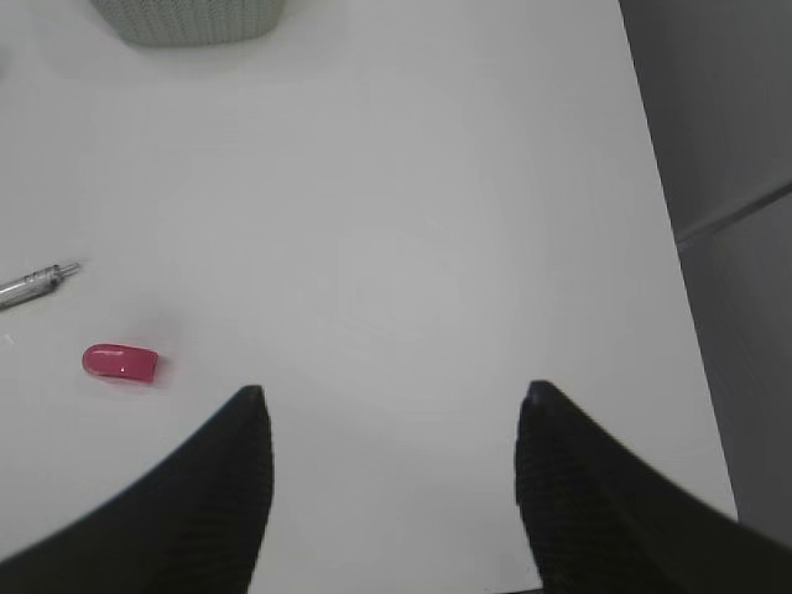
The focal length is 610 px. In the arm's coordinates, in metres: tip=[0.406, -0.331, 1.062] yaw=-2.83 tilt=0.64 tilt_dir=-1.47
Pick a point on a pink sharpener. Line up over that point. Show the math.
Pink sharpener: at (120, 363)
Spot straight below the gripper: (317, 396)
Error right in the picture: about -0.114 m
Error up in the picture: about 0.020 m
Picture right, in the arm's axes = (cos(yaw), sin(yaw)) = (cos(-2.83), sin(-2.83)) = (-0.952, -0.307)
Picture up, in the arm's axes = (-sin(yaw), cos(yaw)) = (0.307, -0.952)
Move = error right * picture right + error up * picture up = -0.114 * (-0.952, -0.307) + 0.020 * (0.307, -0.952) = (0.115, 0.016) m
Goal = tip + move = (0.406, -0.331) + (0.115, 0.016) = (0.521, -0.315) m
Distance to move = sqrt(0.115^2 + 0.016^2) = 0.116 m
Lined up to begin with (within 0.02 m)? 0.116 >= 0.02, so no
